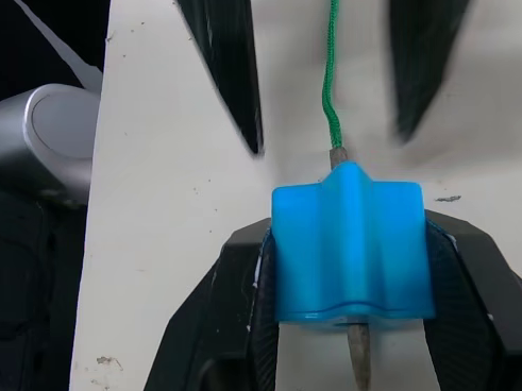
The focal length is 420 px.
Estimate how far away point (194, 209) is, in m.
0.114
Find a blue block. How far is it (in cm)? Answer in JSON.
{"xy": [349, 232], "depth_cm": 7.6}
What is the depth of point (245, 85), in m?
0.093
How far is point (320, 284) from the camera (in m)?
0.077
